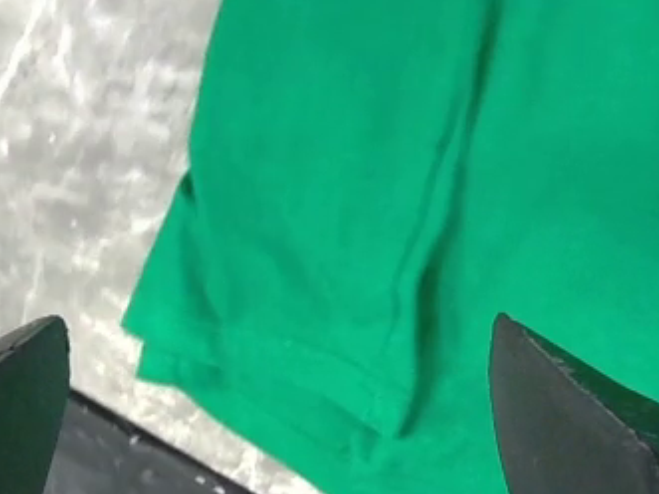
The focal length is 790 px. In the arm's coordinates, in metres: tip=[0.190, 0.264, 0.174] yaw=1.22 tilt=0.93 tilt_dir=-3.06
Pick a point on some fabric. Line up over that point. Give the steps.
Fabric: pixel (546, 26)
Going straight down, the gripper lands at: (500, 271)
Error right in the picture ≈ 0.015 m
Error up in the picture ≈ 0.085 m
Picture right, in the arm's axes = (cos(yaw), sin(yaw)) = (cos(1.22), sin(1.22)) = (0.344, 0.939)
Picture up, in the arm's axes = (-sin(yaw), cos(yaw)) = (-0.939, 0.344)
Move = error right · picture right + error up · picture up = 0.015 · (0.344, 0.939) + 0.085 · (-0.939, 0.344) = (-0.075, 0.043) m
Goal = tip + move = (0.190, 0.264) + (-0.075, 0.043) = (0.115, 0.307) m
Distance to move = √((-0.075)² + 0.043²) = 0.086 m
Already lined up (within 0.02 m)? 0.086 ≥ 0.02, so no
